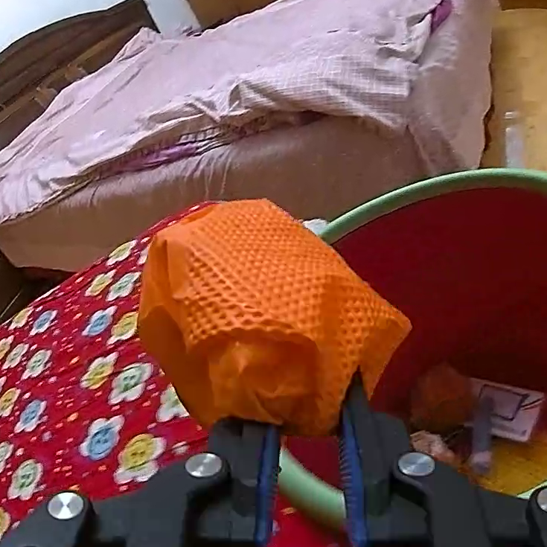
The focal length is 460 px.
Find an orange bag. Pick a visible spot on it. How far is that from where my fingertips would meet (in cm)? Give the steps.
Where the fingertips would meet: at (309, 388), depth ≈ 12.9 cm
Orange bag: at (259, 324), depth ≈ 9.4 cm
Forward = object depth − fingertip depth = 9.4 − 12.9 = -3.5 cm
Right of the fingertips ≈ -1.1 cm
Down from the fingertips ≈ -2.4 cm
Straight-line distance = √(forward² + right² + down²) = √((-3.5)² + (-1.1)² + (-2.4)²) = 4.4 cm
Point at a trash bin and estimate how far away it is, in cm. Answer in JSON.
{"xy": [519, 277], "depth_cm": 32.1}
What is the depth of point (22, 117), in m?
2.046
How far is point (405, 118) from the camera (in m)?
0.732
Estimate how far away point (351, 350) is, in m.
0.103
